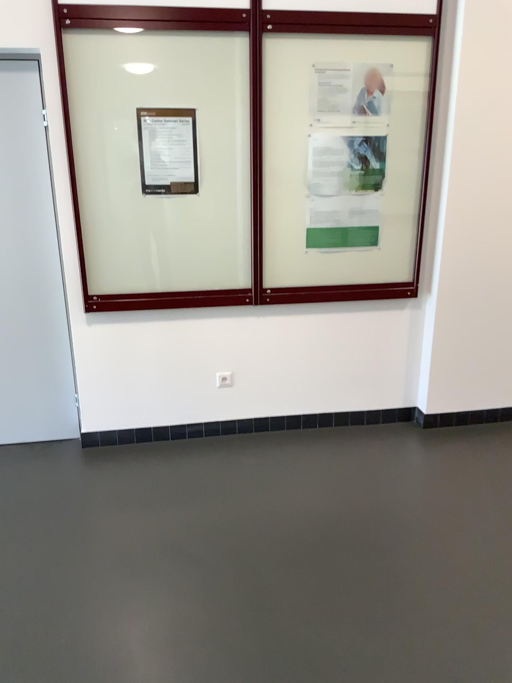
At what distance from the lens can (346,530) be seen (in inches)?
96.7

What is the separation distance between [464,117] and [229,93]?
1199mm

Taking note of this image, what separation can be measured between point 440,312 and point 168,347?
5.02 ft

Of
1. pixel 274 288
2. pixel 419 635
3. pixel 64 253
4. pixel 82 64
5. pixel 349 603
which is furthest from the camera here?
pixel 274 288

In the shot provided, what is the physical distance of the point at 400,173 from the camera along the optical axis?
9.84 ft

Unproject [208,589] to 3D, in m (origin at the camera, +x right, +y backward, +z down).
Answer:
(-0.18, -2.13, 0.96)

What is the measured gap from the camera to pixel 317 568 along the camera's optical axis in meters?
2.24

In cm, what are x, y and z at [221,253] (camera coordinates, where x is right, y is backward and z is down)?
(-18, -299, -43)

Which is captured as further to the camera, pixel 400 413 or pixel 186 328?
pixel 400 413

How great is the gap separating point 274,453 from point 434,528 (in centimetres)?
97

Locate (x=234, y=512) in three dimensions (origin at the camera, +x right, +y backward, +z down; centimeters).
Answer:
(-9, -260, 82)

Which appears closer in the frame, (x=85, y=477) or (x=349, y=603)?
(x=349, y=603)

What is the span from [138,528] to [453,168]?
2.37 meters

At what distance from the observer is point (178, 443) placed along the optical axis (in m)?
3.24

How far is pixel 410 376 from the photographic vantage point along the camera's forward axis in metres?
3.40

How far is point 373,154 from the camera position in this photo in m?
2.94

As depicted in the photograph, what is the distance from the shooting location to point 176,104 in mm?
2732

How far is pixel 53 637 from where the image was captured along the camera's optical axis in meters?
1.93

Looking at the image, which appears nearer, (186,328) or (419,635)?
(419,635)

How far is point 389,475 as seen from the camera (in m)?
2.89

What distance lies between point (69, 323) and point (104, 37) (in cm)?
138

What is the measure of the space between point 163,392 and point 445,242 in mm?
1765

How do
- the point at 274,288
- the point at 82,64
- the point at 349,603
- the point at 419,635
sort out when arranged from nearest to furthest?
the point at 419,635, the point at 349,603, the point at 82,64, the point at 274,288
